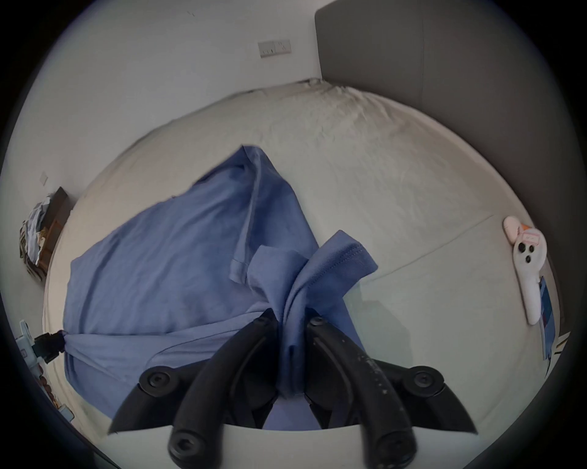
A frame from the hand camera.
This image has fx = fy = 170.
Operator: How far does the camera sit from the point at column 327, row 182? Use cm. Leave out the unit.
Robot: 21.0
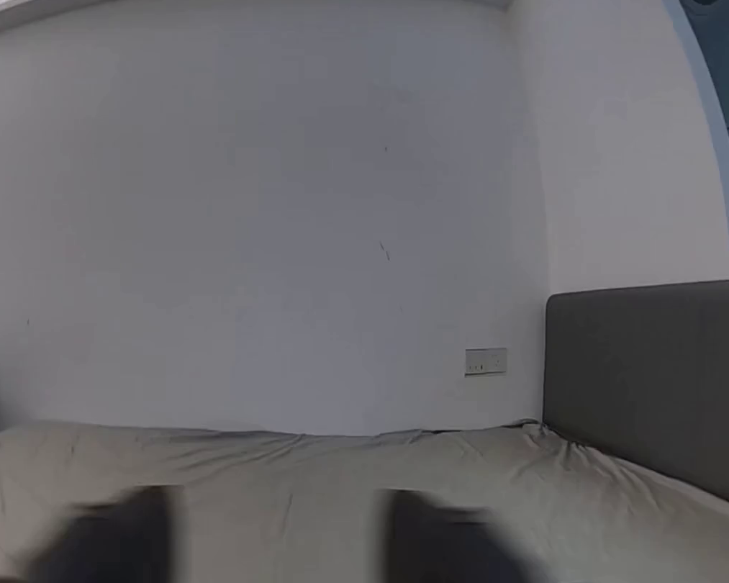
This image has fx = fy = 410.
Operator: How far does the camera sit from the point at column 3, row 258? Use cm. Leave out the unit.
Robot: 119.4
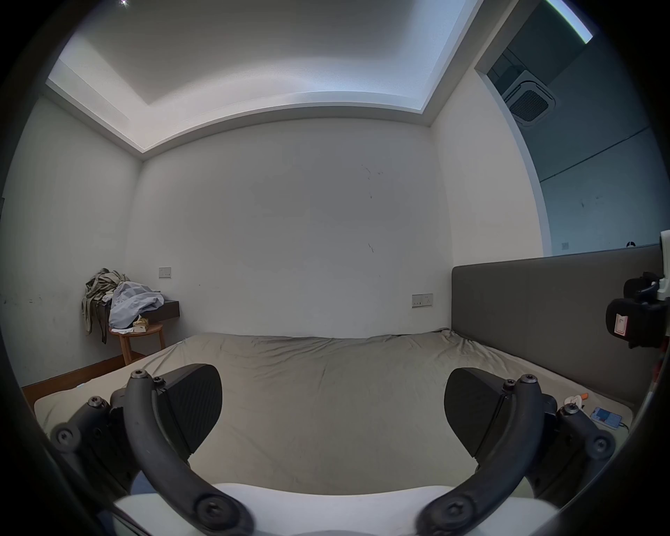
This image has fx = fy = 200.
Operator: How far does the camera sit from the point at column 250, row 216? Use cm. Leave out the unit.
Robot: 141.8
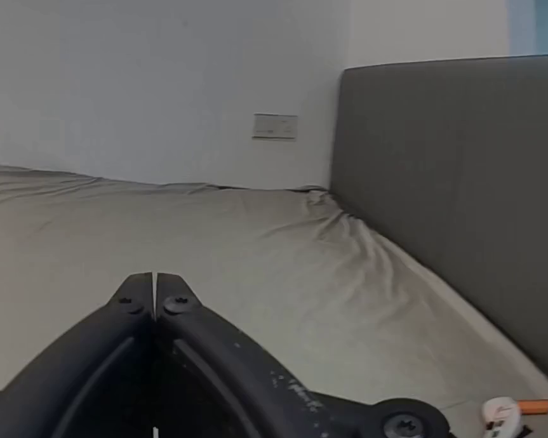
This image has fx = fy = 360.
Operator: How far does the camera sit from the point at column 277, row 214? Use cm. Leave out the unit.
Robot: 122.9
